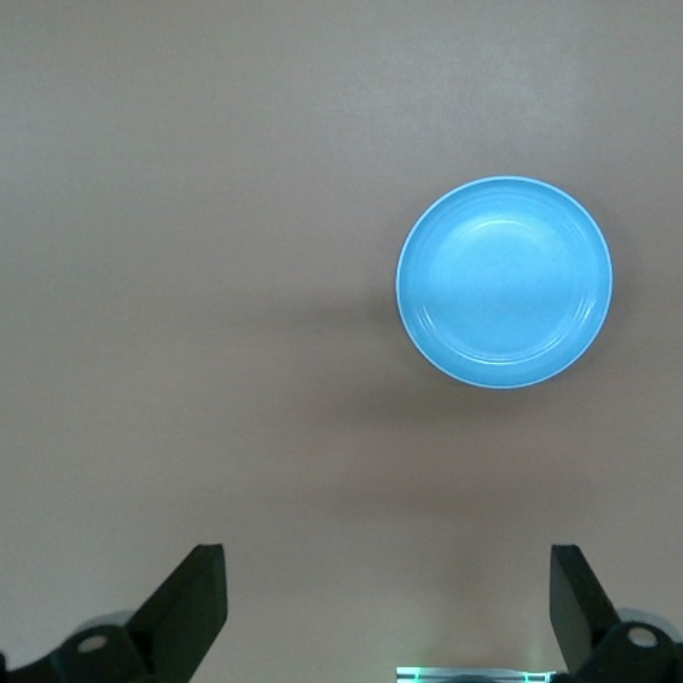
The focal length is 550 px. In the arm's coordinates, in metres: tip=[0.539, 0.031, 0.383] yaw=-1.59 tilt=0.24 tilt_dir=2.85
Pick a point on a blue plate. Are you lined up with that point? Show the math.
Blue plate: at (503, 266)
Where the gripper would land: (438, 289)
Offset right in the picture ≈ 0.062 m
Offset up in the picture ≈ 0.019 m
Picture right, in the arm's axes = (cos(yaw), sin(yaw)) = (cos(-1.59), sin(-1.59)) = (-0.019, -1.000)
Picture up, in the arm's axes = (-sin(yaw), cos(yaw)) = (1.000, -0.019)
Move = offset right × picture right + offset up × picture up = 0.062 × (-0.019, -1.000) + 0.019 × (1.000, -0.019) = (0.018, -0.062) m
New position = tip + move = (0.539, 0.031) + (0.018, -0.062) = (0.557, -0.031) m
Length of the move = √(0.018² + (-0.062)²) = 0.065 m
Lined up (within 0.02 m)? 0.065 ≥ 0.02, so no
